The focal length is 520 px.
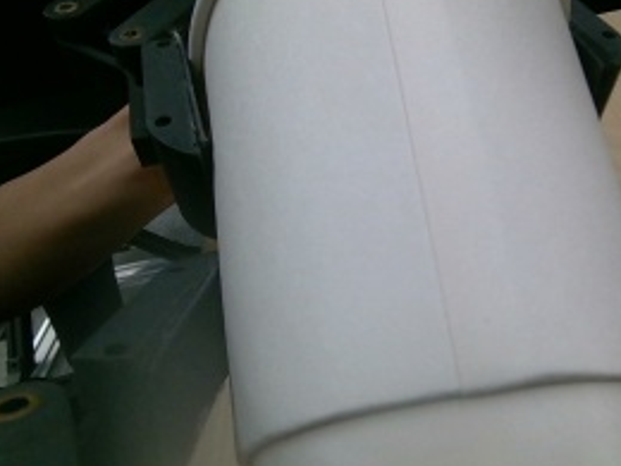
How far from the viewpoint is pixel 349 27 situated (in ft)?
0.227

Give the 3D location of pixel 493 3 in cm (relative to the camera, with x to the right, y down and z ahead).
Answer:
(2.5, -3.1, 6.9)

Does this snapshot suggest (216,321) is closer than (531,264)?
No

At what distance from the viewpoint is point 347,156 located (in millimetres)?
63

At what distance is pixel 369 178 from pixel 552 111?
0.088 ft

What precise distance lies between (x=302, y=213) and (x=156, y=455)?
3.4 centimetres

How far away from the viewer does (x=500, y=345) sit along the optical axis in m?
0.051

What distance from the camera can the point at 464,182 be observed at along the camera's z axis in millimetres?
58

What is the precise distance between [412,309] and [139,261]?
1.528 metres

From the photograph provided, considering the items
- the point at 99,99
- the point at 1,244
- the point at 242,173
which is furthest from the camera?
the point at 99,99

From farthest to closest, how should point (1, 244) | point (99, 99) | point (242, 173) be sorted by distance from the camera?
1. point (99, 99)
2. point (1, 244)
3. point (242, 173)

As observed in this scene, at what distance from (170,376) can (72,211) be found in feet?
0.800

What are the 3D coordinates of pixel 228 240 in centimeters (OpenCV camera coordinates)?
(-1.1, 0.1, 7.6)

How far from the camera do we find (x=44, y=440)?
0.055 metres

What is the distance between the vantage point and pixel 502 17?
0.226ft

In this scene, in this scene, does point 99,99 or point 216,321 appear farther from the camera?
point 99,99

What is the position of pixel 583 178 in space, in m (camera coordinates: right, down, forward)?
(0.035, -0.007, 0.063)

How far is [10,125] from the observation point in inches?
15.57

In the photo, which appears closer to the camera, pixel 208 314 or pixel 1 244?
pixel 208 314

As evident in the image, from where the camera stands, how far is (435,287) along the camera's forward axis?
54 millimetres

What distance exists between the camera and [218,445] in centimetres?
19.5

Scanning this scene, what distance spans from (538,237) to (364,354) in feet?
0.077
